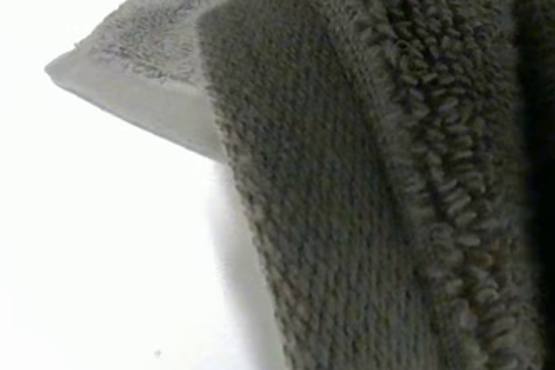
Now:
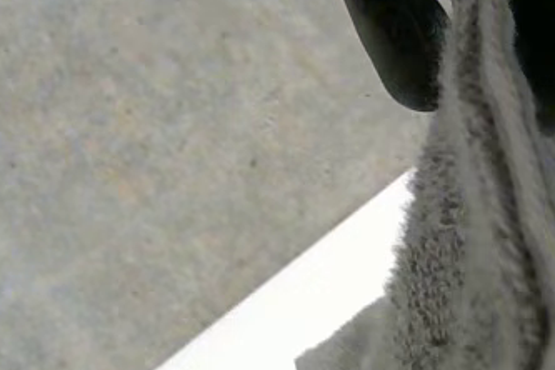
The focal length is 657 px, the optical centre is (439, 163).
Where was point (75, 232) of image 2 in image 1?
out of view
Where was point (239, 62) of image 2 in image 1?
out of view
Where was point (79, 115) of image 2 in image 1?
out of view
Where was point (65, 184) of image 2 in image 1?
out of view
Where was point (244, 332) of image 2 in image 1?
out of view
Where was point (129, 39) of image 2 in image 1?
out of view
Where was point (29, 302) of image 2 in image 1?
out of view
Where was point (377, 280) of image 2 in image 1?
out of view
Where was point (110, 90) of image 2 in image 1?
out of view
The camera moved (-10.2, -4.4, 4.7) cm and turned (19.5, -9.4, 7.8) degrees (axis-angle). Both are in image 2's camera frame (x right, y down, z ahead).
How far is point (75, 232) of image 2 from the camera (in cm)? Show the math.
In image 1: out of view, so can't triangulate
Estimated depth ~ 56.9 cm
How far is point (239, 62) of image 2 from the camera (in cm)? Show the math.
In image 1: out of view, so can't triangulate
Estimated depth ~ 61.0 cm
